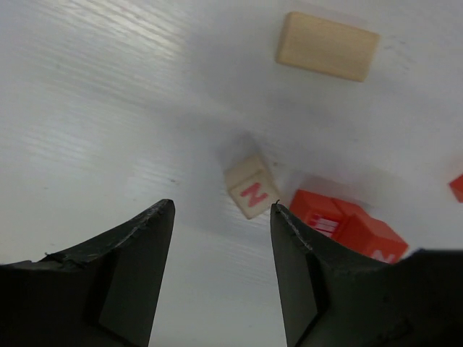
Input: What's the end-to-end length of the tan cube at pixel x=315, y=43? (Unit: mm)
Output: 60
Input: Who's farther from the camera here, the tan cube at pixel x=315, y=43 or the red block at pixel x=315, y=209?
Output: red block
Input: I'm wondering how far the red block at pixel x=315, y=209 is from the tan cube at pixel x=315, y=43. (Unit: mm)
Output: 110
